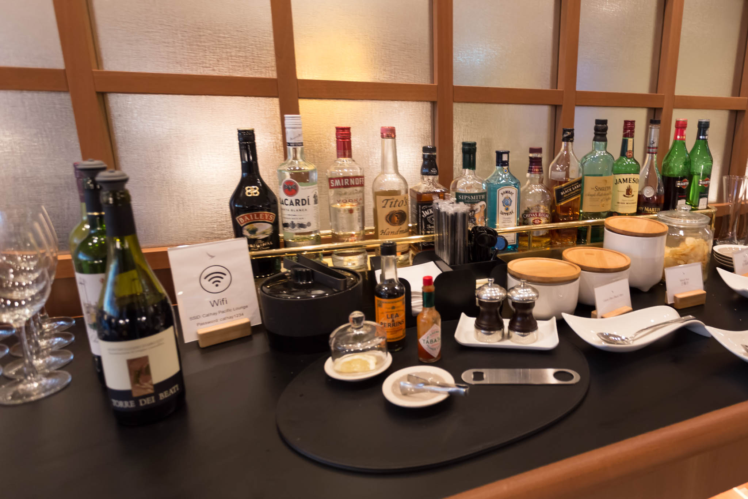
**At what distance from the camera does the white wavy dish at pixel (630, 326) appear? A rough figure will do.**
~883 mm

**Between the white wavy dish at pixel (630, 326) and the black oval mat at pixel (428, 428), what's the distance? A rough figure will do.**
~460 mm

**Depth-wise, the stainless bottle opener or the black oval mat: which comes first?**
the black oval mat

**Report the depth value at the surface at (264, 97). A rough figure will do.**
~1121 mm

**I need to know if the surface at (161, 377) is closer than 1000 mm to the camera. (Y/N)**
Y

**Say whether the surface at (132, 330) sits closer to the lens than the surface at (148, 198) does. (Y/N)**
Y

